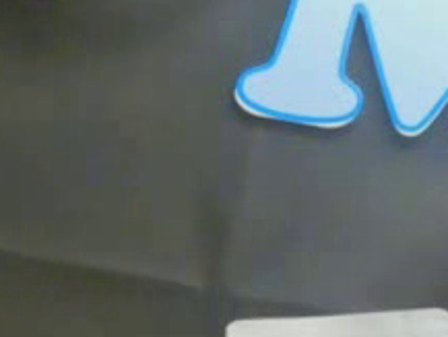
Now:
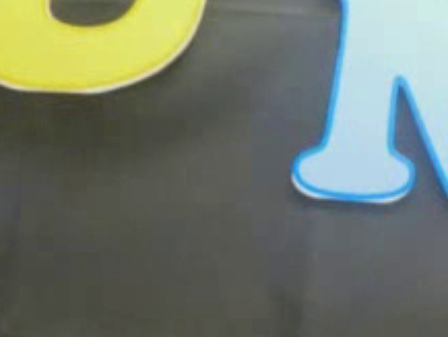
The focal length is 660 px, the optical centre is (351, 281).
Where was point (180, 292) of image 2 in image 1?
[101, 203]
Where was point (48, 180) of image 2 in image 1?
out of view
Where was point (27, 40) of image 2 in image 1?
out of view
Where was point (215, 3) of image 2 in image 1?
out of view
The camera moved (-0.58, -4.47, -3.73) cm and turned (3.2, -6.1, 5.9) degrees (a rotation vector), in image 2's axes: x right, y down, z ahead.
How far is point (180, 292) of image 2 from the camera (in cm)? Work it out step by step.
Match in image 1: (101, 203)
Lens distortion: too large to triangulate
Depth by eye ~ 70.4 cm
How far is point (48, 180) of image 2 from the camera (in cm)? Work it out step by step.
Match in image 1: out of view, so can't triangulate
Depth by eye ~ 68.6 cm
